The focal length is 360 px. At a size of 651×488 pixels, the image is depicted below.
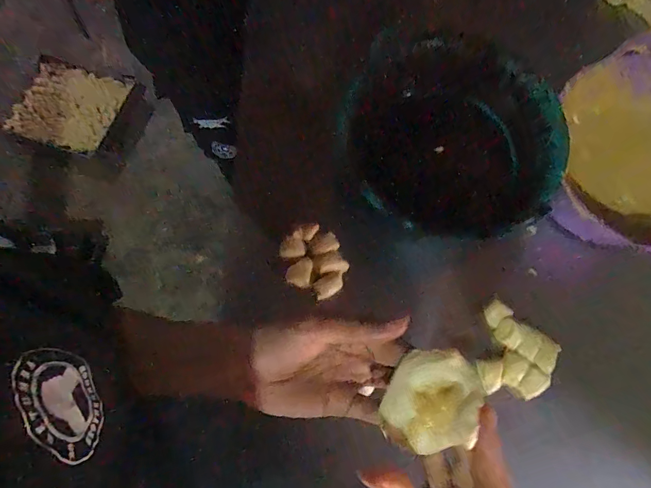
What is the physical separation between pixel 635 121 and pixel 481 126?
11.17 inches

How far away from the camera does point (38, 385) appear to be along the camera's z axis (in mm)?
226

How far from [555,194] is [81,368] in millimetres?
601

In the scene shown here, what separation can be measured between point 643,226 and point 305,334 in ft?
1.83

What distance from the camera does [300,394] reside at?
26.9cm

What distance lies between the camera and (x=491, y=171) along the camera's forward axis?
0.52m

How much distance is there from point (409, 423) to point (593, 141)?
1.945 ft

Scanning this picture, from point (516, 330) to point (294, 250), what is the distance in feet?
1.13

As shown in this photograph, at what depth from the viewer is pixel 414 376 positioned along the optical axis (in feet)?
0.73

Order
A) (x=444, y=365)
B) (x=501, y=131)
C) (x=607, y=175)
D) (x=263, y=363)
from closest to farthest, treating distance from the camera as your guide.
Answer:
1. (x=444, y=365)
2. (x=263, y=363)
3. (x=501, y=131)
4. (x=607, y=175)

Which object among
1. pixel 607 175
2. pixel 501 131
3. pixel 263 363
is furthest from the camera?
pixel 607 175

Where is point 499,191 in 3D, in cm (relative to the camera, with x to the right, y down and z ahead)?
(25.9, -7.8, 53.7)

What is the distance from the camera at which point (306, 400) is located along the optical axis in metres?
0.27

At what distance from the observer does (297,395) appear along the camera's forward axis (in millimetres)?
268

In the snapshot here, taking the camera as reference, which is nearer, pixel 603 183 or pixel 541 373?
pixel 541 373

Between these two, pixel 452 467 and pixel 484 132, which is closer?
pixel 452 467

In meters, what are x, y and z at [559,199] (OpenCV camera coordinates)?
(0.342, -0.065, 0.529)

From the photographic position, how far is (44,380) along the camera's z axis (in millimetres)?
232

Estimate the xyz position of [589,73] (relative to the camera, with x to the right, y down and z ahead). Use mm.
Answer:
(385, -249, 526)

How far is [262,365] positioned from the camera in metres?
0.26

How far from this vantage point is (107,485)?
0.33 m

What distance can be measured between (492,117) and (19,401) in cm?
52.8

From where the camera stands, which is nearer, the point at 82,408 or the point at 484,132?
the point at 82,408
